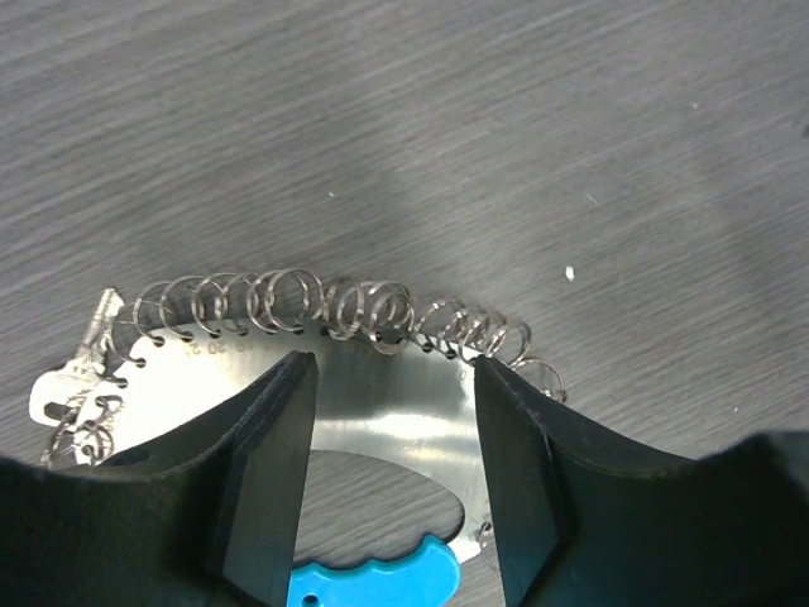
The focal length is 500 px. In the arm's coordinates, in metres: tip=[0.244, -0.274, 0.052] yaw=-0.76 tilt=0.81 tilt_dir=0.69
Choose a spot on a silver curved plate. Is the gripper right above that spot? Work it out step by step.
Silver curved plate: pixel (400, 410)
Going straight down, the gripper lands at: (383, 348)
Gap right in the image ≈ 0.006 m
Gap up in the image ≈ -0.025 m
Image right, in the arm's axes = (cos(yaw), sin(yaw)) = (cos(-0.76), sin(-0.76)) = (0.725, -0.689)
Image up, in the arm's axes = (-sin(yaw), cos(yaw)) = (0.689, 0.725)
Move = gap right × image right + gap up × image up = 0.006 × (0.725, -0.689) + (-0.025) × (0.689, 0.725) = (-0.013, -0.022) m
Goal = tip + move = (0.244, -0.274) + (-0.013, -0.022) = (0.231, -0.296) m
Length of the move = √((-0.013)² + (-0.022)²) = 0.026 m
Lined up (within 0.02 m)? 0.026 ≥ 0.02, so no
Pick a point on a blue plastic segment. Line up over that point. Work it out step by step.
Blue plastic segment: pixel (422, 581)
Going straight down, the gripper lands at: (383, 348)
Gap right in the image ≈ 0.015 m
Gap up in the image ≈ -0.094 m
Image right, in the arm's axes = (cos(yaw), sin(yaw)) = (cos(-0.76), sin(-0.76)) = (0.725, -0.689)
Image up, in the arm's axes = (-sin(yaw), cos(yaw)) = (0.689, 0.725)
Move = gap right × image right + gap up × image up = 0.015 × (0.725, -0.689) + (-0.094) × (0.689, 0.725) = (-0.054, -0.078) m
Goal = tip + move = (0.244, -0.274) + (-0.054, -0.078) = (0.190, -0.352) m
Length of the move = √((-0.054)² + (-0.078)²) = 0.095 m
Already lined up (within 0.02 m)? 0.095 ≥ 0.02, so no
